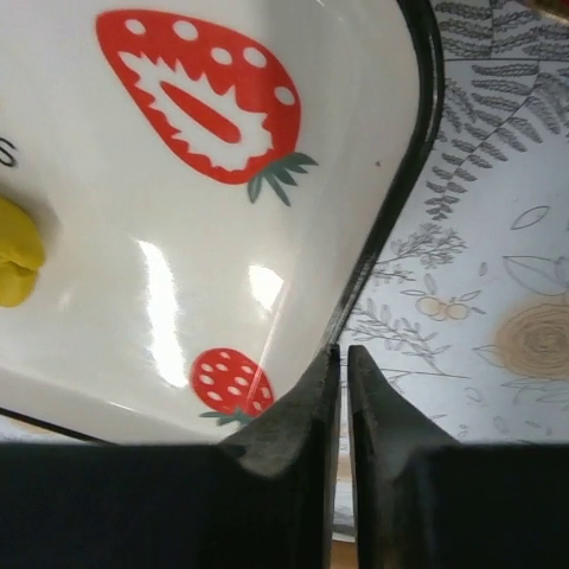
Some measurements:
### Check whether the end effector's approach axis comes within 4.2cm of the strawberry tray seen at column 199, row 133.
no

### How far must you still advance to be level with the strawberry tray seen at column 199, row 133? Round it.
2in

